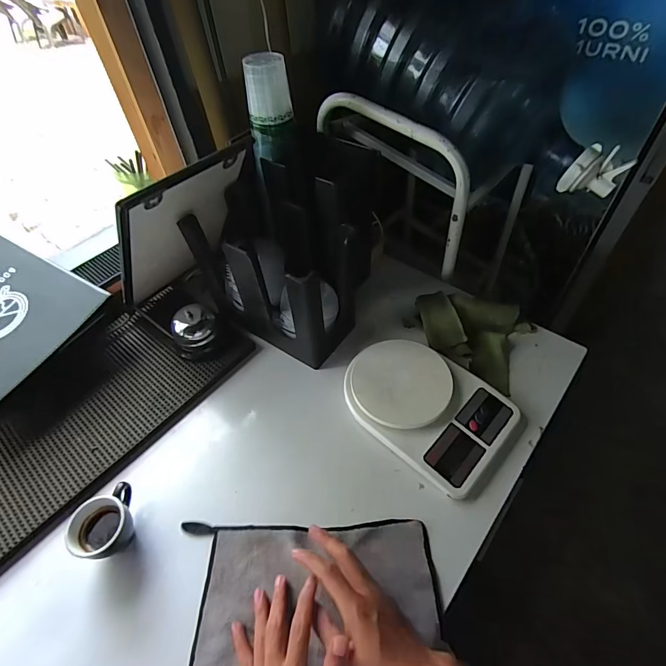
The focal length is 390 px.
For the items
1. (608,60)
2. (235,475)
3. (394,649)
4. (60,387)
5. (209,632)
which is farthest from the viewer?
(608,60)

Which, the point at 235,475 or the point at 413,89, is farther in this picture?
the point at 413,89

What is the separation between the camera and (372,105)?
23.74 inches

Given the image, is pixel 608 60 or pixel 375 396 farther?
pixel 608 60

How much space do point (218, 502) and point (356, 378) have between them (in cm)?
24.3

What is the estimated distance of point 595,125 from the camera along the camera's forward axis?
71.6cm

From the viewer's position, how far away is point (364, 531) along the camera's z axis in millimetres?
469

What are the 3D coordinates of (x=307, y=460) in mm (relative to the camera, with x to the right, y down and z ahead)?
(-36, 180, 557)

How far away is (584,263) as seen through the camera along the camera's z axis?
0.92m

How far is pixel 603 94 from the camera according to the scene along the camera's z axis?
2.252 feet

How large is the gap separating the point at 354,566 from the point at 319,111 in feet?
2.22

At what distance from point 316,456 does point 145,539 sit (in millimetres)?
232

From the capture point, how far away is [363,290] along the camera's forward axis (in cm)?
74.7

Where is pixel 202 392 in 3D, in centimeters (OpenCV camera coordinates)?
(-19.8, 9.0, 59.9)

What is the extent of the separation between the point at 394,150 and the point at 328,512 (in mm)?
599

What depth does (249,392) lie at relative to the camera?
0.60m

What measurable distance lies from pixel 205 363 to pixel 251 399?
0.353ft

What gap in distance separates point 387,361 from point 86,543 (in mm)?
423

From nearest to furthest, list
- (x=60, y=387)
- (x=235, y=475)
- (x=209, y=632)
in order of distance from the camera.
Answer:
(x=209, y=632) → (x=235, y=475) → (x=60, y=387)

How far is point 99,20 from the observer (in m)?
0.56

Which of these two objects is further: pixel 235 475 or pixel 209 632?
pixel 235 475

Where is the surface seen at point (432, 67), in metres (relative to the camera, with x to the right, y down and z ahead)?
(0.144, -0.384, 0.569)

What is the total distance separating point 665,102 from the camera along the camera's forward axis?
2.107 ft
